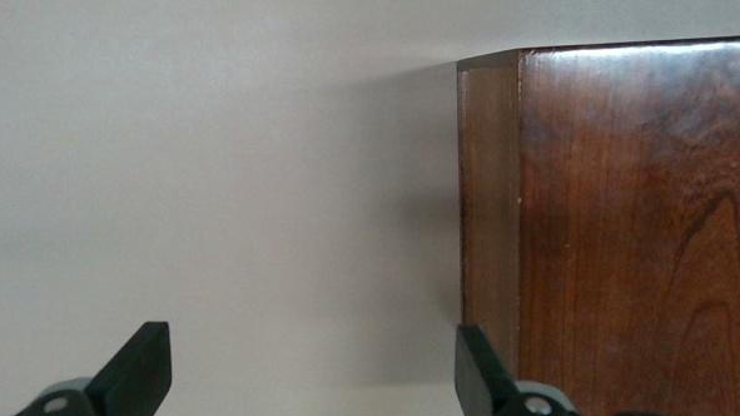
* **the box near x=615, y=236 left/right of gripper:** Right
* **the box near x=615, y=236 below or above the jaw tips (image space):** Above
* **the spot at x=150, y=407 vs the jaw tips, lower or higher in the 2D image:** Lower
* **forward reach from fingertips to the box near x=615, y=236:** 210 millimeters
